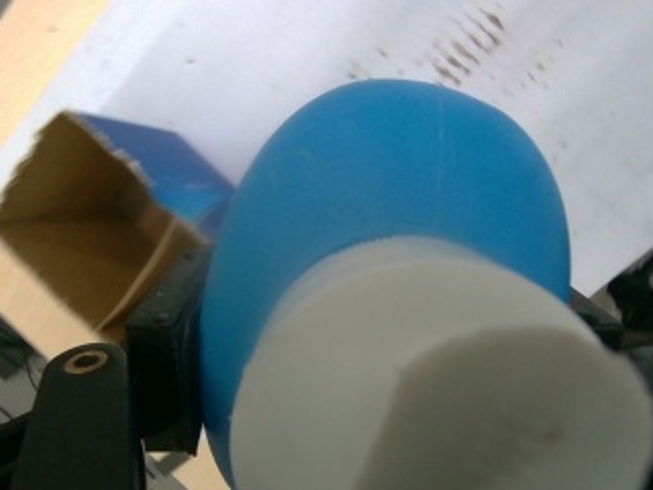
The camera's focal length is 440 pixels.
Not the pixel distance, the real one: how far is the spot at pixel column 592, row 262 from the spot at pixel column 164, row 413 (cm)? 42.4
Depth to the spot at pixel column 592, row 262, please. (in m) 0.410
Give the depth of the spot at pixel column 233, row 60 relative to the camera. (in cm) 39.8
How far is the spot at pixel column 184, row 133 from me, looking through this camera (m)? 0.415
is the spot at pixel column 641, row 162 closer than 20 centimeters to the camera No.
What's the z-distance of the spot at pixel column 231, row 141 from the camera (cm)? 41.3
